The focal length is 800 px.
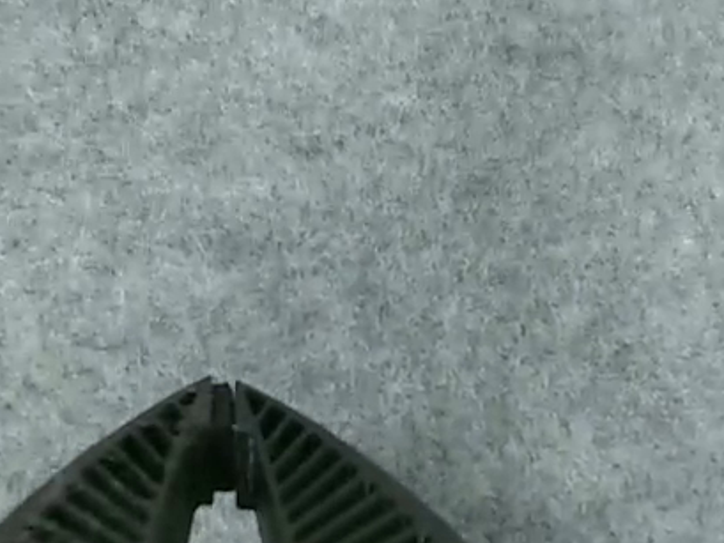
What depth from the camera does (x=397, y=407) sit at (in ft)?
0.57

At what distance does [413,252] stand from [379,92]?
0.131ft

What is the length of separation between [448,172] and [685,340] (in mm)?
67

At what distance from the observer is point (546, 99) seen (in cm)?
20.2

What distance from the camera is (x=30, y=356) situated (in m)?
0.16

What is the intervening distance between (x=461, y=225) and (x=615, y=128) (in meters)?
0.05

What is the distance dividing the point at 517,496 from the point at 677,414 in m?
0.04

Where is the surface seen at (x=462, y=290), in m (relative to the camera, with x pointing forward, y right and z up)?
(0.185, 0.023, -0.004)

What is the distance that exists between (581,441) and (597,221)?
5.2cm

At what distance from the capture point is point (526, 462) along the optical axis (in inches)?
7.01

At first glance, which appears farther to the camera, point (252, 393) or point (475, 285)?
point (475, 285)

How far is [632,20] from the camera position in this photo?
21.2 cm

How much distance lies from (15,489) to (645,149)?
0.16m

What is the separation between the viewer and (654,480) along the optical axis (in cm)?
18.3

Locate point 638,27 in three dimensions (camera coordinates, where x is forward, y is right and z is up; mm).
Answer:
(212, 68, 61)

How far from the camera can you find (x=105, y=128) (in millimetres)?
179

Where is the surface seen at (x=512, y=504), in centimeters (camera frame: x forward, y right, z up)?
(17.5, 3.2, -5.0)

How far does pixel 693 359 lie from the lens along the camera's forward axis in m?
0.19

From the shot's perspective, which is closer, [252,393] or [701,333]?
[252,393]

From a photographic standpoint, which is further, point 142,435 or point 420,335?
point 420,335

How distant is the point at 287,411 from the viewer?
0.12m
